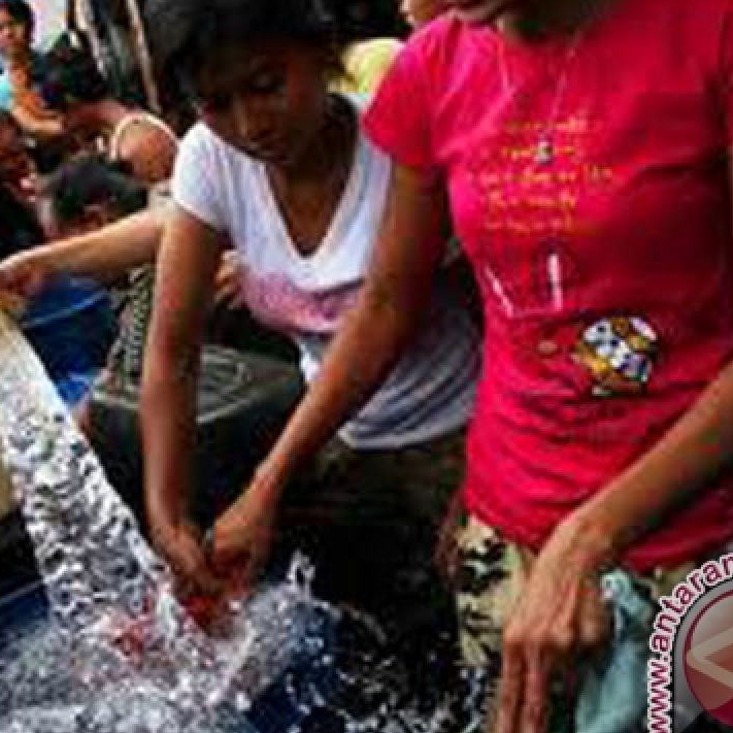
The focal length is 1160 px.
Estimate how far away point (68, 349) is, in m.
2.934
